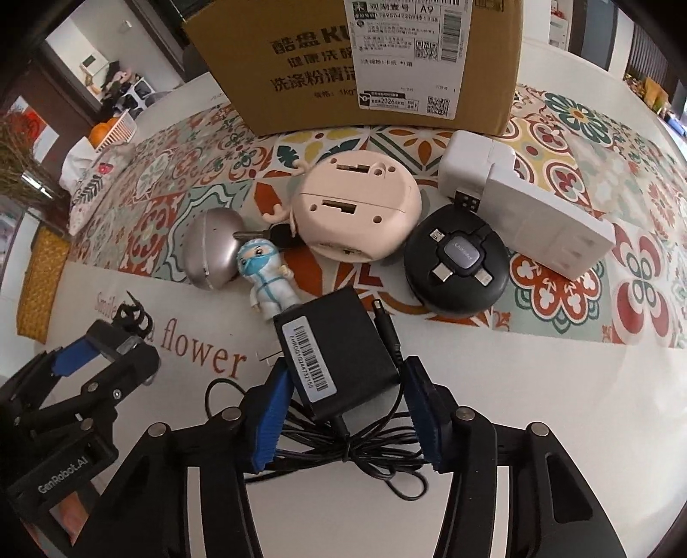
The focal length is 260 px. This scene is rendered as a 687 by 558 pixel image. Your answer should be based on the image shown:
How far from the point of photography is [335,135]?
19.8 cm

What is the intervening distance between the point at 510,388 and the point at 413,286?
0.249 ft

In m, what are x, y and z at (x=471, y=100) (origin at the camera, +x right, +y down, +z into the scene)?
(0.089, -0.139, 0.135)

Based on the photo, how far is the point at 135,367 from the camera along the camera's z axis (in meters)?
0.103

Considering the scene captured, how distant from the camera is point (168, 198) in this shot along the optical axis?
23.7 cm

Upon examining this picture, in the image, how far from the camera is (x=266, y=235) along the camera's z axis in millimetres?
159

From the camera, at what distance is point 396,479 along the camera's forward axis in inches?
4.40

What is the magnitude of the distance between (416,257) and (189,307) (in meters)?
0.164

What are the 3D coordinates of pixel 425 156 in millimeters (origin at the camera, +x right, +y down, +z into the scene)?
(57, -102, 169)

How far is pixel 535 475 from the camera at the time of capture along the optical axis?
4.6 centimetres

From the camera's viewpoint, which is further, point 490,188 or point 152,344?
point 152,344

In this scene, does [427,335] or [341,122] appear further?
[341,122]

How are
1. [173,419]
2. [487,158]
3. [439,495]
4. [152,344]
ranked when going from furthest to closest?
[152,344]
[173,419]
[487,158]
[439,495]

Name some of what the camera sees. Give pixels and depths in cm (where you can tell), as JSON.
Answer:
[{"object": "loose cord", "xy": [339, 451]}, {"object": "power adapter", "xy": [339, 356], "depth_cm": 10.8}]

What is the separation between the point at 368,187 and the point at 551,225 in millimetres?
96

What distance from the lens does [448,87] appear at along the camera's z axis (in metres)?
0.131

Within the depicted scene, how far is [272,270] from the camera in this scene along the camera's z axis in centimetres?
14.4

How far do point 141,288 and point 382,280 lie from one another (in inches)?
9.02
